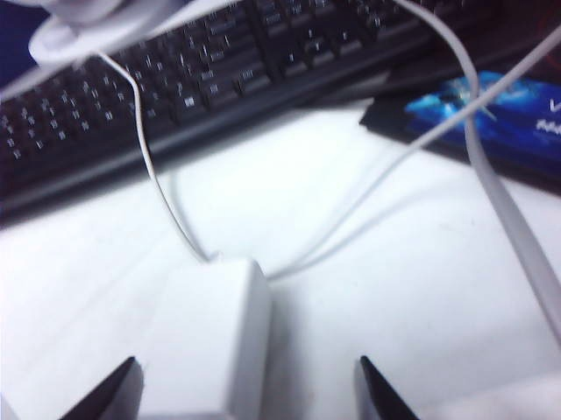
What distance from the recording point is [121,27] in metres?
0.450

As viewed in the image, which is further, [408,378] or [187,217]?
[187,217]

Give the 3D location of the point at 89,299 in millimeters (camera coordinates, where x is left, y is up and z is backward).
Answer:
(113, -53, -232)

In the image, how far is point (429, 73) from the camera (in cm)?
24.4

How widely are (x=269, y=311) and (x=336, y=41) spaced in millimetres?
184

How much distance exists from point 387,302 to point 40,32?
0.549 metres

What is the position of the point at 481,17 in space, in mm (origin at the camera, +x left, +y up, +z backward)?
(-124, 121, -252)

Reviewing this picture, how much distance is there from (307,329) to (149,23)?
41.0 cm

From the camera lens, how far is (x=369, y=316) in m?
0.179

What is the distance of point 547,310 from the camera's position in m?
0.160

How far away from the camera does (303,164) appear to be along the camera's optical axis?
0.815 feet

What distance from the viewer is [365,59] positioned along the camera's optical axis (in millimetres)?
256

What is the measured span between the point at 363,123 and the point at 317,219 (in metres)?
0.071

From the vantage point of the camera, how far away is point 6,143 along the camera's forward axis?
307mm

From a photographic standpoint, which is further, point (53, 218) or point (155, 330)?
point (53, 218)

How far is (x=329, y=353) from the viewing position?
0.174 meters

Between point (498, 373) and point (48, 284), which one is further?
point (48, 284)
